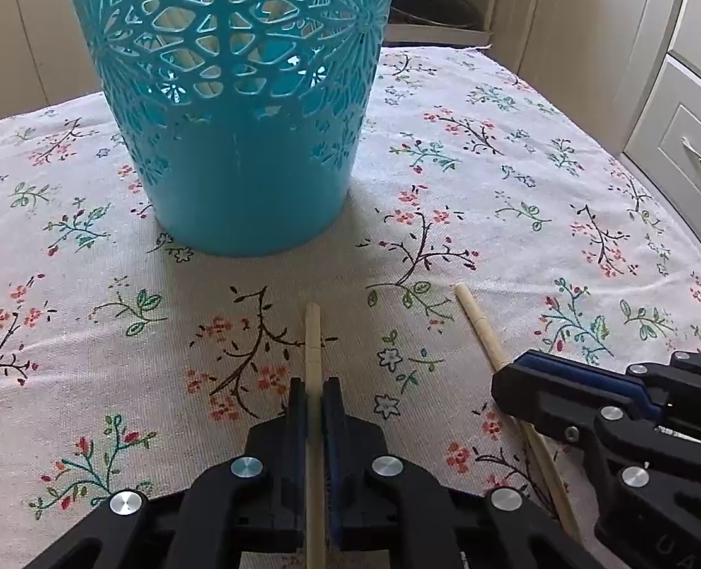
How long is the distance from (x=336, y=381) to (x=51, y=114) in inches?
12.31

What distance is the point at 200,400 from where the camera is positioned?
0.121 m

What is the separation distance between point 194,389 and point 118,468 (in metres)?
0.040

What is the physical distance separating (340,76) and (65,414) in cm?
15.2

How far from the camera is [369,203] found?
7.49 inches

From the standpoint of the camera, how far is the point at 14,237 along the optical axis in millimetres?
152

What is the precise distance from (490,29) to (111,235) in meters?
0.965

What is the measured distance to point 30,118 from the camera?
22.2 cm

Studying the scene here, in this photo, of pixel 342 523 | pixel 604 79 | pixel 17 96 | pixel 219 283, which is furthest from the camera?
pixel 17 96

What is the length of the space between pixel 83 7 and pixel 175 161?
0.211 feet

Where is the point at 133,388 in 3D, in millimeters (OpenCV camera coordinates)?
(-77, 37, 120)

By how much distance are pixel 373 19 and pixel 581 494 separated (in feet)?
0.587

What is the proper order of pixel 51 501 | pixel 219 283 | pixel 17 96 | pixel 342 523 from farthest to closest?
pixel 17 96 > pixel 219 283 > pixel 51 501 > pixel 342 523

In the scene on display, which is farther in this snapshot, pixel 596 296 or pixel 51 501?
pixel 596 296

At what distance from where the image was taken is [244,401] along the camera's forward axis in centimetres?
12.4

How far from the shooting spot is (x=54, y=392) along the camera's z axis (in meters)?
0.111

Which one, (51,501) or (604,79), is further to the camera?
(604,79)

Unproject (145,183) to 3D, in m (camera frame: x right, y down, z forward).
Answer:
(-0.084, -0.043, 0.141)

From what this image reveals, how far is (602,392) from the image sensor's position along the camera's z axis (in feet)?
0.323

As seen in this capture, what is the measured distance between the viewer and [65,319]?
0.131 m

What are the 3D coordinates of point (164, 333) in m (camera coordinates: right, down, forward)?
(-0.071, 0.019, 0.135)

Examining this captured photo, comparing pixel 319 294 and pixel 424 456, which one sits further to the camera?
pixel 319 294

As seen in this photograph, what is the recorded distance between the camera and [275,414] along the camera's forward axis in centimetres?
12.2
